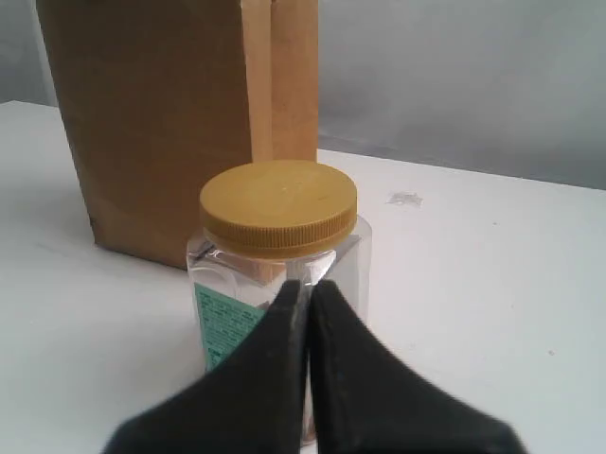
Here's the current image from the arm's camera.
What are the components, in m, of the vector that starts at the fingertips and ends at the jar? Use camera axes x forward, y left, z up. (0.116, 0.013, 0.019)
